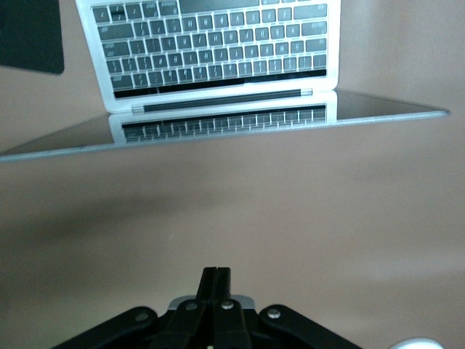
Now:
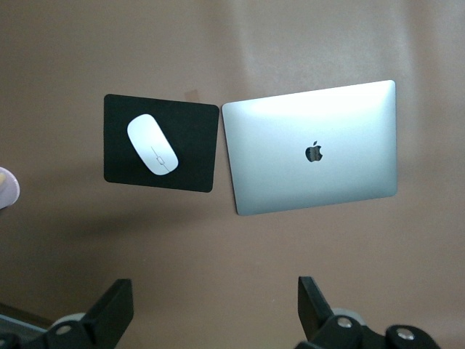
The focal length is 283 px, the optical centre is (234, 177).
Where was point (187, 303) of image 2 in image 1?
[57, 238]
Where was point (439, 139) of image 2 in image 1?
[407, 0]
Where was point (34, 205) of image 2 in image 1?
out of view
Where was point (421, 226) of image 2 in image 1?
[370, 137]
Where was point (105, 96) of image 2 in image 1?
out of view
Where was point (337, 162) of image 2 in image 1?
[252, 30]
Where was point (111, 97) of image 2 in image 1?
out of view
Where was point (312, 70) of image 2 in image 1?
out of view
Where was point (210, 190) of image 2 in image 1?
[61, 70]
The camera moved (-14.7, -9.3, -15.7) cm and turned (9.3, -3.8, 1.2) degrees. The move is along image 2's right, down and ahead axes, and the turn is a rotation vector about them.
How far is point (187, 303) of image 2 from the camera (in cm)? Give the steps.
Match in image 1: (57, 238)
Lens distortion: small
Without the rotation = (57, 238) rotated by (-9.3, 3.8, -1.2) degrees = (76, 288)
Parallax in x = 76 - 187 = -111 px
Pixels from centre = 76 - 234 = -158 px
Depth = (focal length × move right - pixels from centre × move ahead) / parallax = (283 × (-14.7) - (-158) × (-15.7)) / (-111) = (-4160.1 - 2480.6) / (-111) = -6640.7 / (-111) = 59.8 cm
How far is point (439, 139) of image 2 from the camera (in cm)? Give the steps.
Match in image 1: (407, 0)
Lens distortion: small
Without the rotation = (407, 0) rotated by (-9.3, 3.8, -1.2) degrees = (415, 49)
Parallax in y = 49 - 139 = -90 px
Pixels from centre = 49 - 177 = -128 px
Depth = (focal length × move down - pixels from centre × move ahead) / parallax = (283 × (-9.3) - (-128) × (-15.7)) / (-90) = (-2631.9 - 2009.6) / (-90) = -4641.5 / (-90) = 51.6 cm
